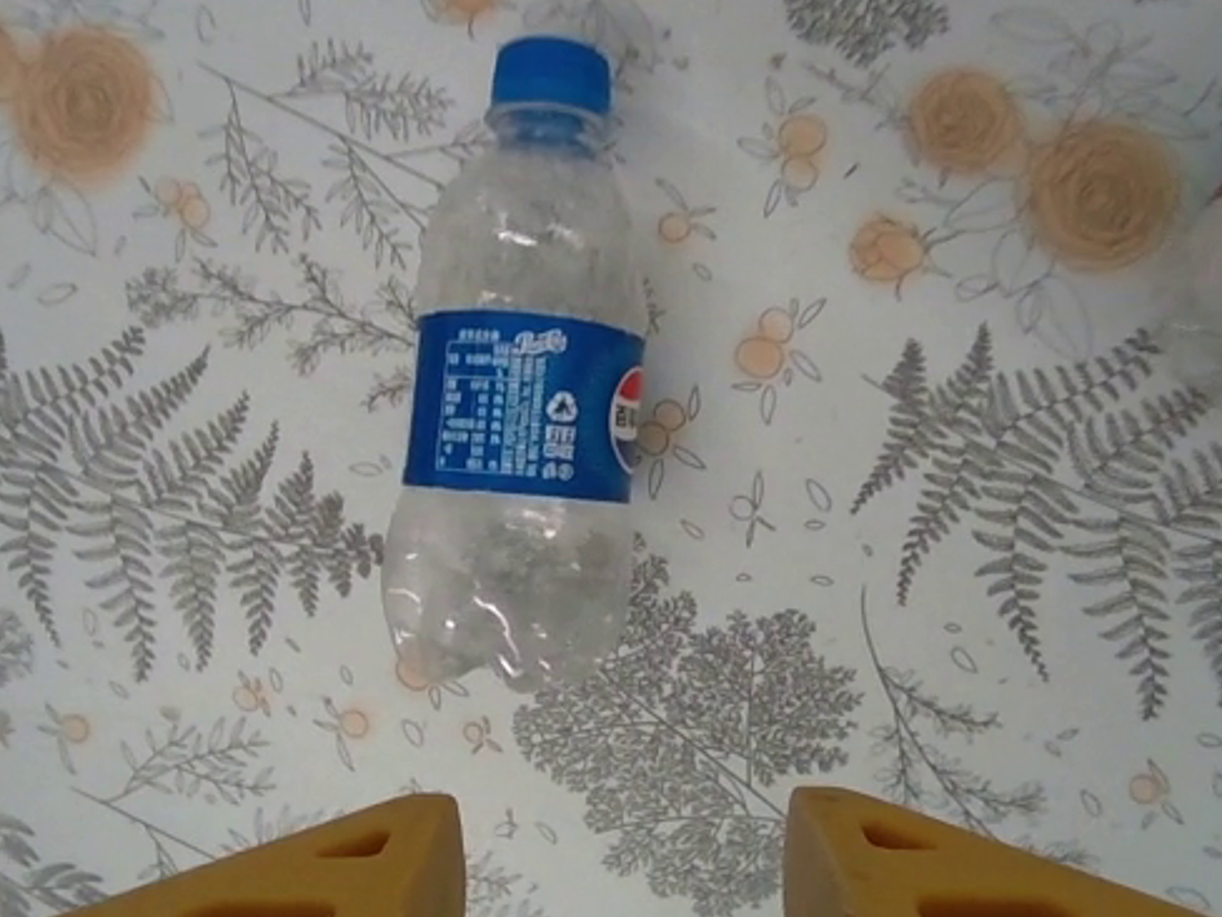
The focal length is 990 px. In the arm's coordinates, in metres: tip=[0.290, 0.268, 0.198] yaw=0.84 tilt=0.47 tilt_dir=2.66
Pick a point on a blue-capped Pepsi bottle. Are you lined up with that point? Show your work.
Blue-capped Pepsi bottle: pixel (507, 564)
Going straight down, the gripper lands at: (707, 600)
Error right in the picture ~ -0.043 m
Error up in the picture ~ 0.015 m
Picture right, in the arm's axes = (cos(yaw), sin(yaw)) = (cos(0.84), sin(0.84)) = (0.667, 0.745)
Picture up, in the arm's axes = (-sin(yaw), cos(yaw)) = (-0.745, 0.667)
Move = error right * picture right + error up * picture up = -0.043 * (0.667, 0.745) + 0.015 * (-0.745, 0.667) = (-0.040, -0.022) m
Goal = tip + move = (0.290, 0.268) + (-0.040, -0.022) = (0.250, 0.246) m
Distance to move = sqrt((-0.040)**2 + (-0.022)**2) = 0.046 m
Lined up (within 0.02 m)? 0.046 >= 0.02, so no
